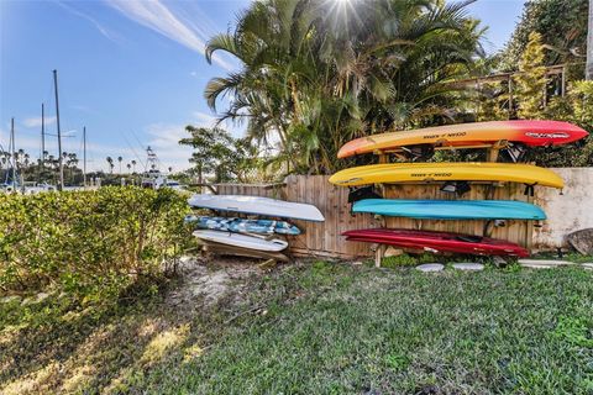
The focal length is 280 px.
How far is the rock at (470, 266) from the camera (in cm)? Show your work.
Edge pixels: (452, 266), (484, 267)
Real size: about 41.0 cm
Apparent size = sqrt((484 - 452)^2 + (267 - 266)^2) = 32 px
Depth = focal length * real size / apparent size = 280 * 41.0 / 32 = 358.8 cm
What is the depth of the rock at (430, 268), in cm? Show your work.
Edge pixels: (415, 268), (444, 267)
Real size: about 38.4 cm
Apparent size = sqrt((444 - 415)^2 + (268 - 267)^2) = 29 px
Depth = focal length * real size / apparent size = 280 * 38.4 / 29 = 370.8 cm
